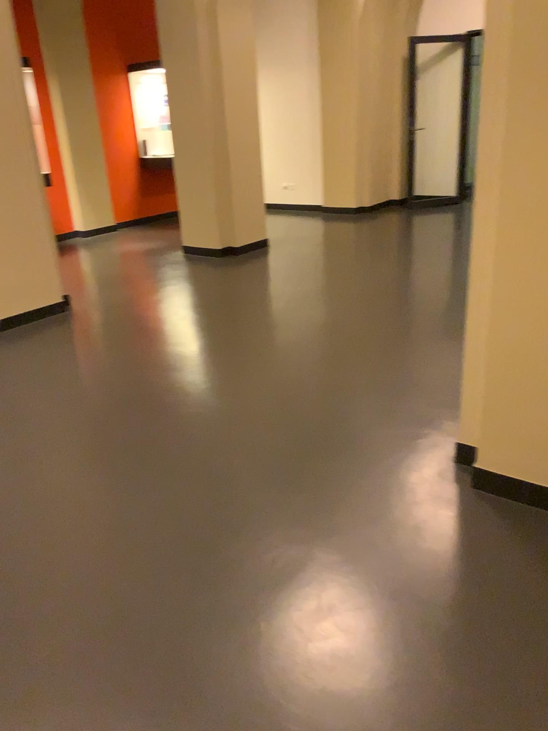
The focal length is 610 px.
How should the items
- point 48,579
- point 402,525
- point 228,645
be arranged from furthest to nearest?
point 402,525 > point 48,579 > point 228,645

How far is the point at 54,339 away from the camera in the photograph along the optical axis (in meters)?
4.23

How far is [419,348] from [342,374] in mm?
557

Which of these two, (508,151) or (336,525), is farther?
(336,525)

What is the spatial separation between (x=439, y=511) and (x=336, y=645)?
72cm

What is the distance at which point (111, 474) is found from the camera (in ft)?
8.43

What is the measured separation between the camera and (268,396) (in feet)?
10.5

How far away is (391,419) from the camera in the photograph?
286 centimetres

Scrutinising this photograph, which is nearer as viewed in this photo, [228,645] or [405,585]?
[228,645]

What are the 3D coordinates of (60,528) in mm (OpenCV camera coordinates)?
(-788, 632, 2242)

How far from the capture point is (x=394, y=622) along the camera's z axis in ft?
5.72

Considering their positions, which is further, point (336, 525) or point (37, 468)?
point (37, 468)

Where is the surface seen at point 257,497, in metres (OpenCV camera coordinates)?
(-0.06, 0.54, 2.37)

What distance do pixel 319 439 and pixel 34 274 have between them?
2942mm

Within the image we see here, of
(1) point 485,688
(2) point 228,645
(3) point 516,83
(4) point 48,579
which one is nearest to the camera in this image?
(1) point 485,688

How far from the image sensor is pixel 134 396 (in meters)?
3.28

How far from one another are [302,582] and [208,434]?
108 centimetres

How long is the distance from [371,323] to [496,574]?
2.42 meters

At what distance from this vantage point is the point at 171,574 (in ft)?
6.49

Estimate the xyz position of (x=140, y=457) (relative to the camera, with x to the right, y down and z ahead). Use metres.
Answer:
(-0.59, 0.44, 2.69)

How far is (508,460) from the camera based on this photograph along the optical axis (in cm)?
219

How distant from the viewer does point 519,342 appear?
2.01 metres

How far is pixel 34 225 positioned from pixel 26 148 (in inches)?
21.7
